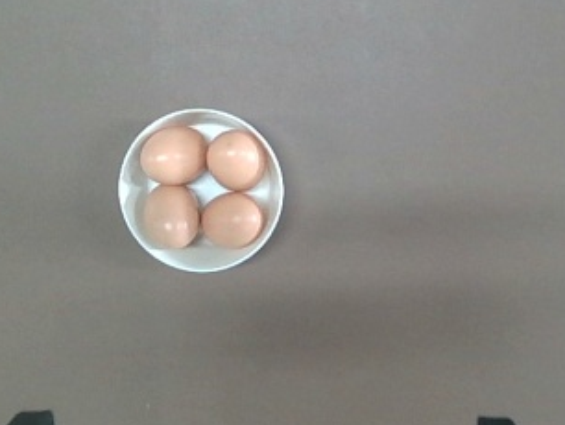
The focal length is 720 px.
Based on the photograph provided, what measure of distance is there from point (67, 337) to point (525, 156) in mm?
392

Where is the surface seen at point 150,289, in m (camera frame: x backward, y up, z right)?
(-0.581, -0.061, -0.105)

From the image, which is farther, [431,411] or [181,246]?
[431,411]

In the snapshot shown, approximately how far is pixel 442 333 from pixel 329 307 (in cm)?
9.3

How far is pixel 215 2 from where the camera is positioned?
0.540 m

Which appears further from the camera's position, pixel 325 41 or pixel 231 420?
pixel 231 420

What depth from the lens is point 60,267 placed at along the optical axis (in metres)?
0.582

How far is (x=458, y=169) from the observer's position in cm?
55.0

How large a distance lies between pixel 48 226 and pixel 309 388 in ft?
0.805

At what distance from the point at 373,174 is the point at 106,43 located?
0.230 meters

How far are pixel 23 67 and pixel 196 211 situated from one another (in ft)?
0.582

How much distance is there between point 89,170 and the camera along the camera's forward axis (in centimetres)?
56.7

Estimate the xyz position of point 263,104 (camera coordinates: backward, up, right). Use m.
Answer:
(-0.551, 0.084, -0.015)

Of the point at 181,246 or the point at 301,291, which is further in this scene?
the point at 301,291

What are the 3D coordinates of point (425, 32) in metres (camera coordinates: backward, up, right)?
(-0.534, 0.138, 0.109)

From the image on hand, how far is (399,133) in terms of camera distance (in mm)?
548

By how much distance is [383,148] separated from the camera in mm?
551

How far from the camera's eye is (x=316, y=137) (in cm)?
55.2

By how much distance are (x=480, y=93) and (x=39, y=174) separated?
0.350 m

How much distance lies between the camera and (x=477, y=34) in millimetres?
532

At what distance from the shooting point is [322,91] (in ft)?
1.793
